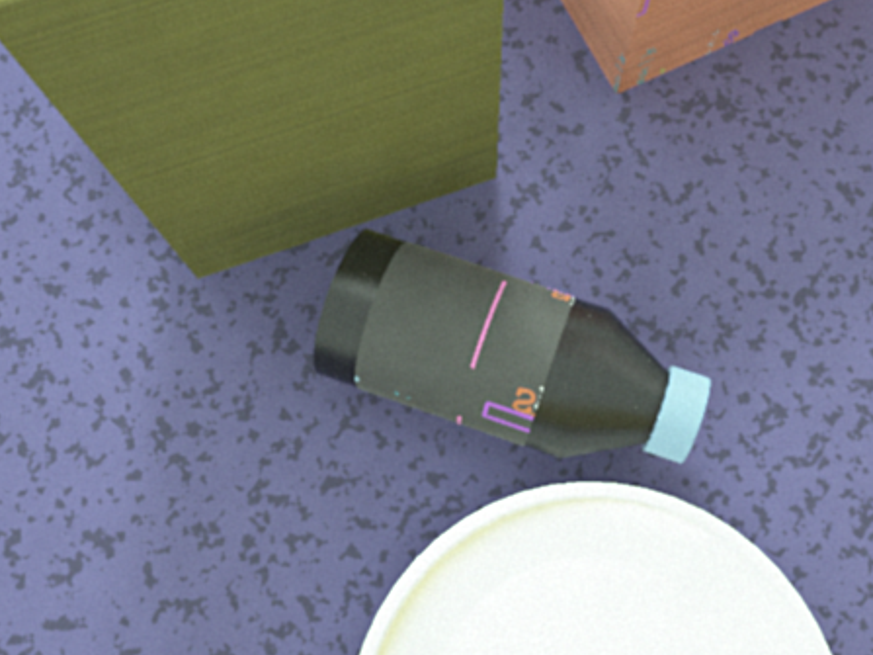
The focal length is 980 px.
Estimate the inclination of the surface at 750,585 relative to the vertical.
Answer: 64 deg
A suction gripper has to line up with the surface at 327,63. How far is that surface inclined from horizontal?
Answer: 90 deg
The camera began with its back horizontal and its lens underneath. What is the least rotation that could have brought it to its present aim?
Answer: 17 deg
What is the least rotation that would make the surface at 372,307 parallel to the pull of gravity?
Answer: 77 deg
